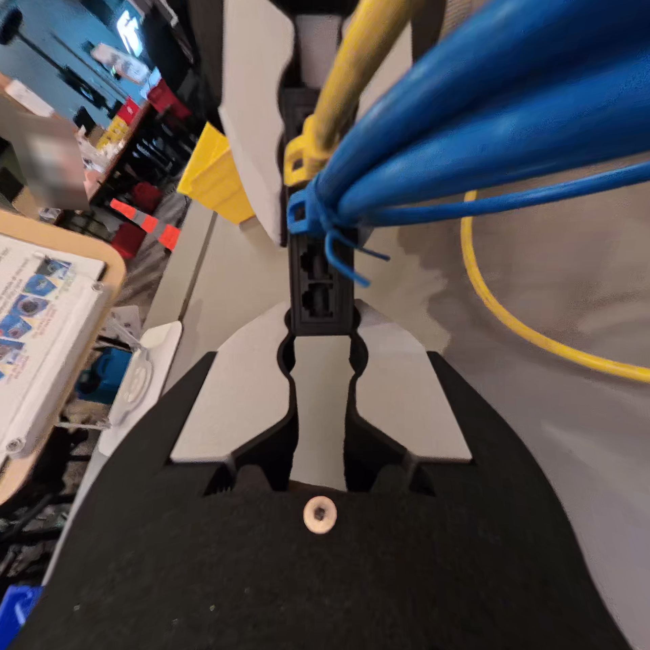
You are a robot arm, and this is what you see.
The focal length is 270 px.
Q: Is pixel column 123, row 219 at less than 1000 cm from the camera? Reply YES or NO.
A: YES.
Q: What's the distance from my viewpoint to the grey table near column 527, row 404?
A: Roughly 15.6 cm.
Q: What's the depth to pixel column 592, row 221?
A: Somewhere near 17.2 cm.
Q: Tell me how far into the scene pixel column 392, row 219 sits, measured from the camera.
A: 8.9 cm.
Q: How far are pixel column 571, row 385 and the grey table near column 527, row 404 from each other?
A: They're about 2.3 cm apart.
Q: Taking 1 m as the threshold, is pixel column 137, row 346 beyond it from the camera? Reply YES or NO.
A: NO.
